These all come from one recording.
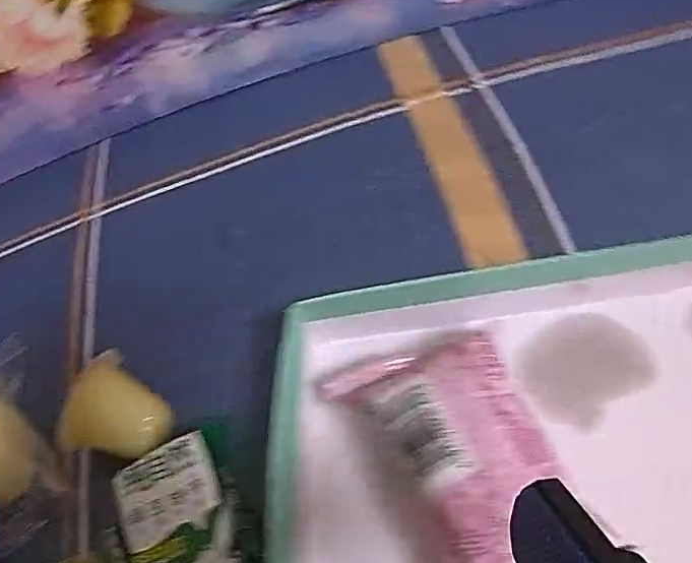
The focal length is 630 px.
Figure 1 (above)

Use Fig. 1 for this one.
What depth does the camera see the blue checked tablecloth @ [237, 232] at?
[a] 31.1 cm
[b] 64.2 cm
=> [a] 31.1 cm
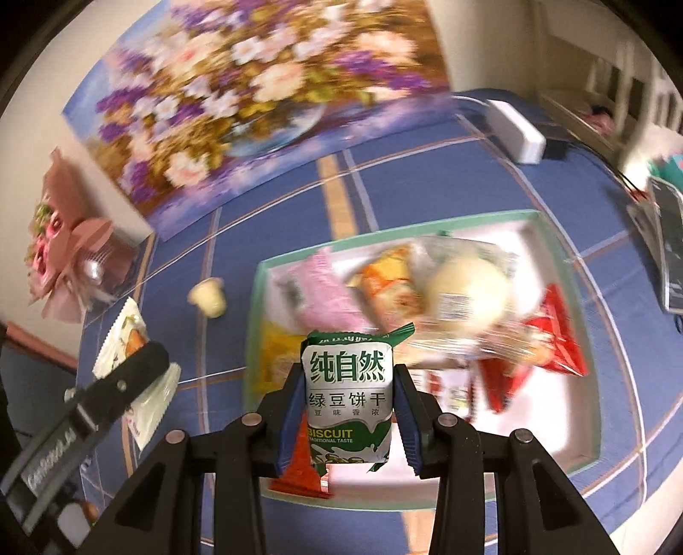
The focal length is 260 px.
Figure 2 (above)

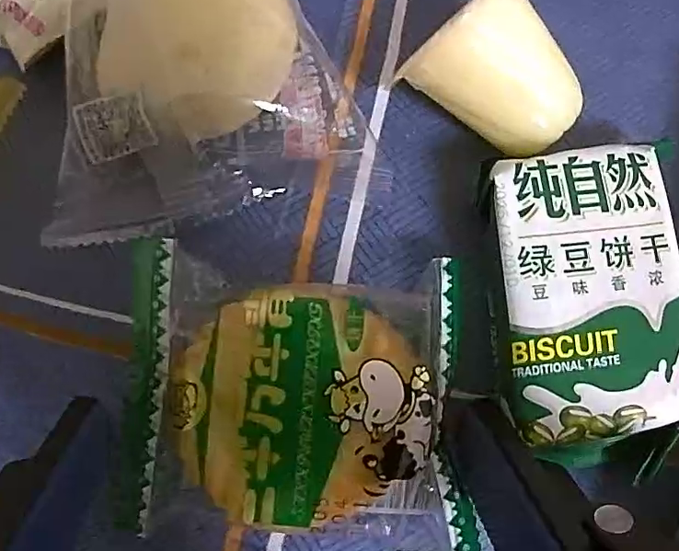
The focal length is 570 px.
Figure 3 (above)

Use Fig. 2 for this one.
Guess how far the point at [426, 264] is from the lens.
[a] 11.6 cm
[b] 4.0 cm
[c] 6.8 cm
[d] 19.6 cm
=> [d] 19.6 cm
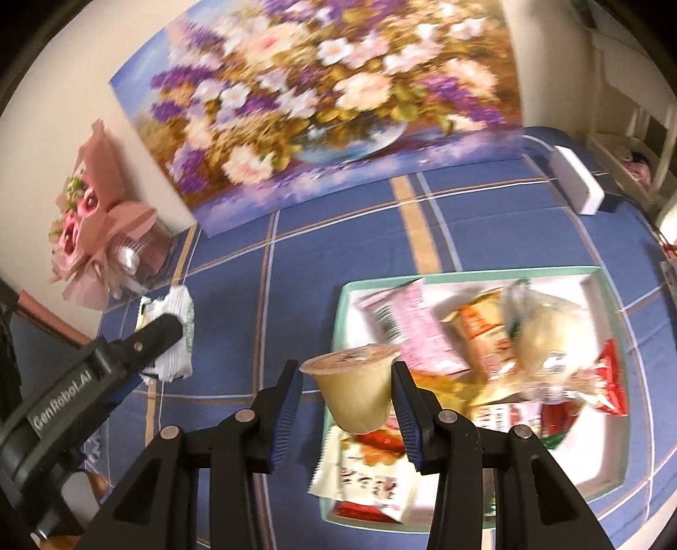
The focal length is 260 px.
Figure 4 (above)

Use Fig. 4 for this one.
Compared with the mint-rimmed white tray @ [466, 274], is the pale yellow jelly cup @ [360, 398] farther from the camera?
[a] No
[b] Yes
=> [a] No
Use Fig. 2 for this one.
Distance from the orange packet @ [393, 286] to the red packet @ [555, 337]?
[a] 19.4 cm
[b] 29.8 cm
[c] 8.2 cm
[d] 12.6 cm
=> [d] 12.6 cm
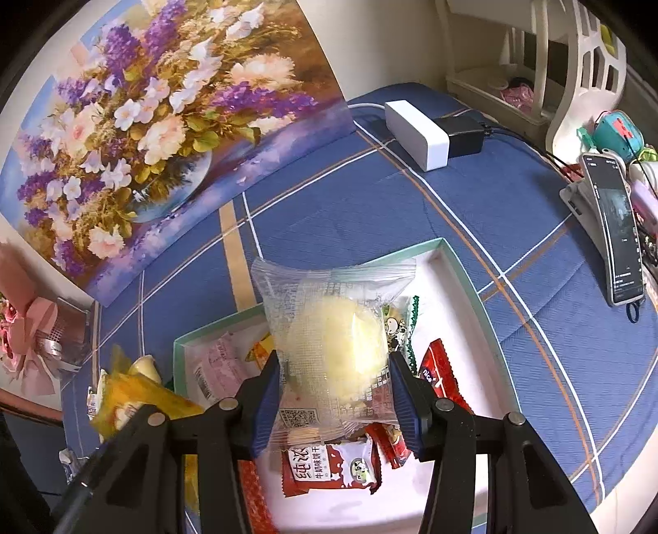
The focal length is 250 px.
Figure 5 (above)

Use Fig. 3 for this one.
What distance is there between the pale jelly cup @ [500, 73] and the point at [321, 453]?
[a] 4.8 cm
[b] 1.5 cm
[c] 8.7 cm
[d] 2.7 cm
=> [c] 8.7 cm
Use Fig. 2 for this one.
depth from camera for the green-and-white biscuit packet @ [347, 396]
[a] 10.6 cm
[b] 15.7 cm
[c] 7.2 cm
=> [a] 10.6 cm
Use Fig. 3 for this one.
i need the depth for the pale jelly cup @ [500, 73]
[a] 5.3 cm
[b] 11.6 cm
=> [b] 11.6 cm
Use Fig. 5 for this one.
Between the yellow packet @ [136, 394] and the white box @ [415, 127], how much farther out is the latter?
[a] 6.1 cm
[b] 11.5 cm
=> [b] 11.5 cm
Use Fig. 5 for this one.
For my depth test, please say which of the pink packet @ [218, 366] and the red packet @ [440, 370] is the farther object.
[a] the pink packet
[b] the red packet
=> [a] the pink packet
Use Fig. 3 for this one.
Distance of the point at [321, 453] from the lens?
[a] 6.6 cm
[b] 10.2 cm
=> [b] 10.2 cm
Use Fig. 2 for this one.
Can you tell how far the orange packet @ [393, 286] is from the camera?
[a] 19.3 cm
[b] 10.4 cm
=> [a] 19.3 cm
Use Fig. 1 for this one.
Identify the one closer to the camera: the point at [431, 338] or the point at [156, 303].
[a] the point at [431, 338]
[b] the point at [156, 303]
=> [a] the point at [431, 338]
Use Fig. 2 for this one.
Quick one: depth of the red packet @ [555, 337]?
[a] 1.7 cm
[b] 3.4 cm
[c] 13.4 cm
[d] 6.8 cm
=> [c] 13.4 cm
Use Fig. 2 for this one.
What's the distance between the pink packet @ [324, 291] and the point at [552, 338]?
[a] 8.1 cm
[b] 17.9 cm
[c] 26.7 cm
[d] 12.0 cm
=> [b] 17.9 cm
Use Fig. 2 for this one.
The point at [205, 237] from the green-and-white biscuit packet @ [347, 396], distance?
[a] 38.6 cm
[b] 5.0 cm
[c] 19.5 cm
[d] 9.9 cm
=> [a] 38.6 cm
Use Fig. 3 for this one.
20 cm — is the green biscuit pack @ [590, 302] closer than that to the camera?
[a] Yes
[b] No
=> [a] Yes
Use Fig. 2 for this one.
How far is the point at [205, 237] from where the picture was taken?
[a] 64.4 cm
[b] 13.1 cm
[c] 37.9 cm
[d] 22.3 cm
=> [c] 37.9 cm
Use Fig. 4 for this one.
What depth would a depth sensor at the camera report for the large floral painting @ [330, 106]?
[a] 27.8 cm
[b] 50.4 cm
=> [a] 27.8 cm
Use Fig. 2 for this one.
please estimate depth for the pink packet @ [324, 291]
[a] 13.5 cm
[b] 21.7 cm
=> [b] 21.7 cm
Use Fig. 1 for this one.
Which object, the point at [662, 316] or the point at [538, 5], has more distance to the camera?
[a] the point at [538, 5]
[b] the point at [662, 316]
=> [a] the point at [538, 5]
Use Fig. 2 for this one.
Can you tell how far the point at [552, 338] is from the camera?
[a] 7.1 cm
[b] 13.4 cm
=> [b] 13.4 cm
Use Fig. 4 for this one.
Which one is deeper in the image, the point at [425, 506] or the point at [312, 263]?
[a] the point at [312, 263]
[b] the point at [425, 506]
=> [a] the point at [312, 263]
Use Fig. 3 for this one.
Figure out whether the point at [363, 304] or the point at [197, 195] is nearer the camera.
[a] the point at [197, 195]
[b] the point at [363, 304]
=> [b] the point at [363, 304]
